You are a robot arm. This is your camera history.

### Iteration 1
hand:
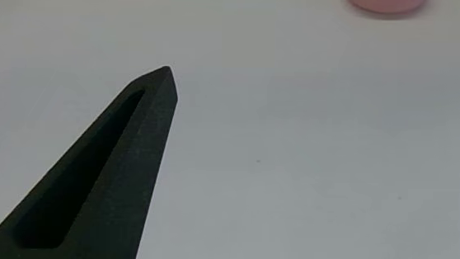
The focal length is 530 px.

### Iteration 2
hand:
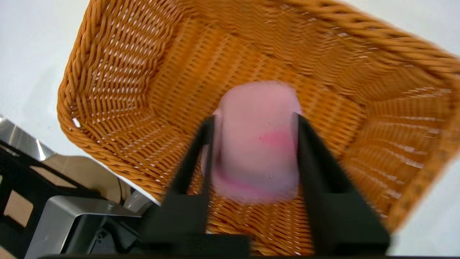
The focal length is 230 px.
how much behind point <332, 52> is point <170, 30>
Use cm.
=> Estimated 6.3 centimeters.
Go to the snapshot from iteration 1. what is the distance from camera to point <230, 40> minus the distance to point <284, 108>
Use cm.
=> About 5.0 centimeters further away.
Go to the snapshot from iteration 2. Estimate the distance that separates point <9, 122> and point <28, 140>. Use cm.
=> It's about 4.1 centimeters.
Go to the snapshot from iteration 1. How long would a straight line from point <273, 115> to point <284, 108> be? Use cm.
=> approx 0.9 centimeters
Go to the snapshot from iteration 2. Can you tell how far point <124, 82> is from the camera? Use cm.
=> The depth is 24.8 centimeters.
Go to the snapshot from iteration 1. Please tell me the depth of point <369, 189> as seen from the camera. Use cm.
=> Point <369, 189> sits about 28.2 centimeters away.
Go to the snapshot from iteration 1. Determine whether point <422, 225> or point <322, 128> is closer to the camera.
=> Looks like point <422, 225>.
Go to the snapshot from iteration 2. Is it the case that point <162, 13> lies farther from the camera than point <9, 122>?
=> Nope.
